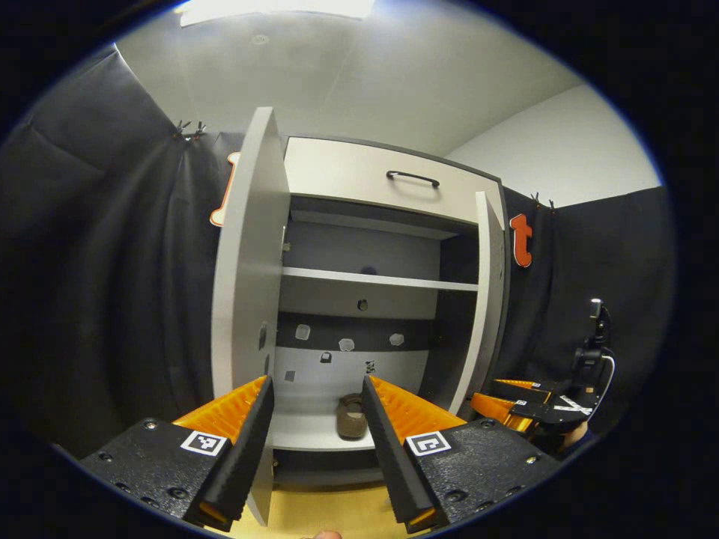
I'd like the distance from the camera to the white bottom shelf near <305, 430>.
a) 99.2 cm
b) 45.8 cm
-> b
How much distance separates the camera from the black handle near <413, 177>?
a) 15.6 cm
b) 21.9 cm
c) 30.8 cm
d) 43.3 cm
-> d
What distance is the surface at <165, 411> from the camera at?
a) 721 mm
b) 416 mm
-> b
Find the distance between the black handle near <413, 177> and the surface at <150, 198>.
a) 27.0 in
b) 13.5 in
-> a
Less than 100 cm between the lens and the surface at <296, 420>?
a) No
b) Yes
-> b
